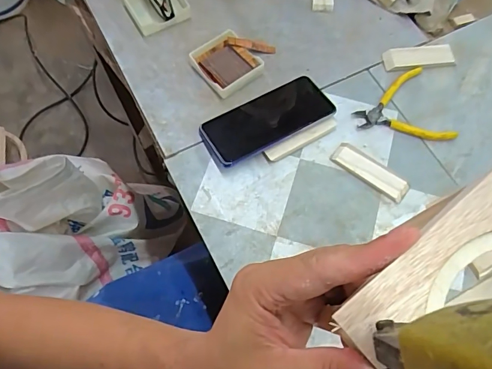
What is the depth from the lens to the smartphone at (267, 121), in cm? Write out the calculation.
Edges: (207, 150), (323, 94)
True span across the line of sight ~ 16.3 cm
Apparent span = sqrt((323 - 207)**2 + (150 - 94)**2) = 129 px
Focal length ~ 400 px
Depth = focal length * true span / apparent span = 400 * 16.3 / 129 = 50.5 cm
